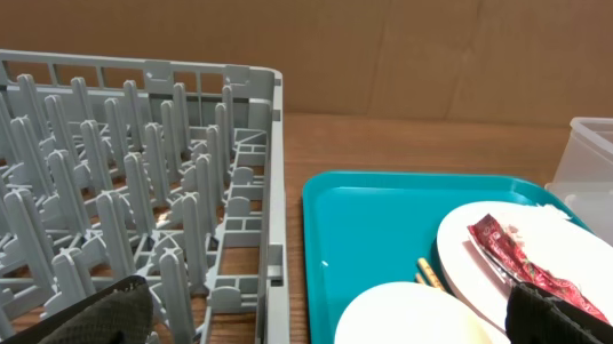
Measure the gap from the fingertips to the plate at x=407, y=329.
3.9 in

